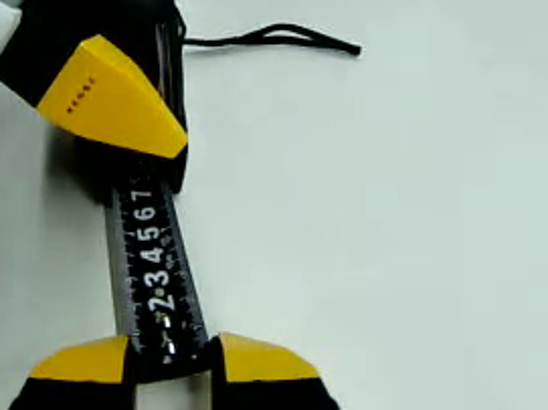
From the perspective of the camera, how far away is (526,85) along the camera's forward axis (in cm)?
29.4

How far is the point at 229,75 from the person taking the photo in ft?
0.810

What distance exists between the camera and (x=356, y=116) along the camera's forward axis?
23.3 centimetres

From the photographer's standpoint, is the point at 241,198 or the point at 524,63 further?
the point at 524,63

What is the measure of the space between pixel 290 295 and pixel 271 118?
0.105m

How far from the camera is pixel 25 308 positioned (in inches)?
5.08

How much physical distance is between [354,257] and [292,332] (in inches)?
1.63

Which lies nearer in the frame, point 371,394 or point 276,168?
point 371,394

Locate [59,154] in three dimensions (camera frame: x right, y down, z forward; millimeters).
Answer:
(-101, -22, 183)

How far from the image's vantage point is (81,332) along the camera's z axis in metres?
0.128

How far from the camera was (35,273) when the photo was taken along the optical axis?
0.139m

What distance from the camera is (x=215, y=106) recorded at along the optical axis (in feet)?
0.734

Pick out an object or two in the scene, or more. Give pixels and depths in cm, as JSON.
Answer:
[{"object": "blade", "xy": [156, 279], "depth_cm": 13.2}]

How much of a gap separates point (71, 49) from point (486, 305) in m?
0.178

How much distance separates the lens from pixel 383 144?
218 mm

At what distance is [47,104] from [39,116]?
3.97 inches

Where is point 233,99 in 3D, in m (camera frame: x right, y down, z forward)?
(-0.022, -0.057, 0.229)

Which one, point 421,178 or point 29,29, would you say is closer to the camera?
point 29,29
